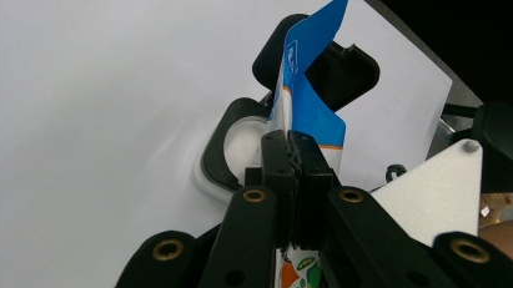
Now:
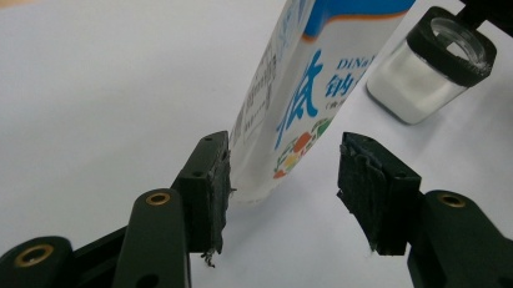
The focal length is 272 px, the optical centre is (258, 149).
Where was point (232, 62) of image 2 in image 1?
[2, 212]
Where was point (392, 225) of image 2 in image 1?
on the gripper
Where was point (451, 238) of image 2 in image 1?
on the gripper
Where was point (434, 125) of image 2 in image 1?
hidden
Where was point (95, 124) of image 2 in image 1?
out of view
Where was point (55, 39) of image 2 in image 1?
out of view
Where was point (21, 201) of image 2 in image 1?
out of view
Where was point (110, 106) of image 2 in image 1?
out of view
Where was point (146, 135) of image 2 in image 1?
out of view
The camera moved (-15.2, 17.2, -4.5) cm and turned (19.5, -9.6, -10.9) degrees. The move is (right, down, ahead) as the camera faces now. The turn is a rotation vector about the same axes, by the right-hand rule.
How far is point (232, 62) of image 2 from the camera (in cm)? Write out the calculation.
In image 1: (2, 212)
Lens distortion: small
Without the rotation = (2, 212) rotated by (-19.5, 9.6, 10.9) degrees = (41, 257)
Disparity in y = 257 − 62 = 195 px
Pixels from centre = 257 − 149 = 108 px
Depth = (focal length × move down − pixels from centre × move ahead) / disparity = (272 × 17.2 − 108 × (-4.5)) / 195 = (4678.4 − (-486)) / 195 = 5164.4 / 195 = 26.5 cm
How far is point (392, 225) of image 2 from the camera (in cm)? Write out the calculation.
In image 1: it moves with the camera, so can't triangulate
Depth by eye ≈ 7.8 cm
